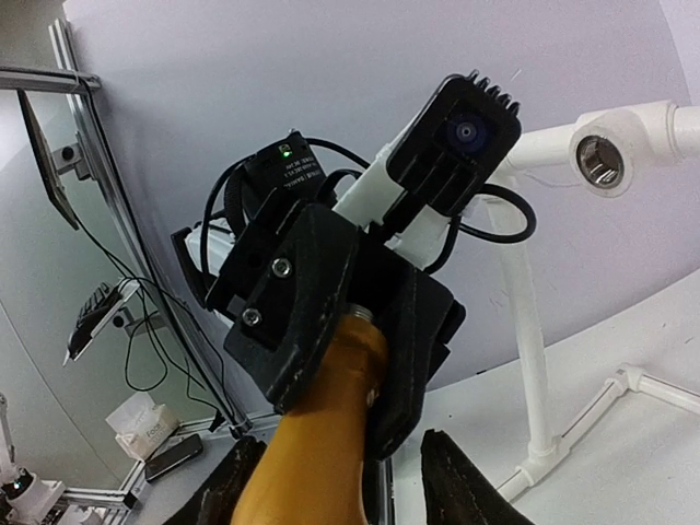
Order the spot at pixel (247, 44) and the spot at pixel (186, 294) by distance to the camera: which is closest? spot at pixel (247, 44)
The spot at pixel (540, 478) — depth (centimeters)? Just the number. 35.9
What's the depth to the spot at pixel (599, 430) (centimeters)? Just the number. 38.2
Which sits further from the lens, the spot at pixel (27, 171) or the spot at pixel (143, 185)? spot at pixel (27, 171)
What's the depth of the spot at pixel (471, 334) in this frame (centimeters)? Just the number. 61.6
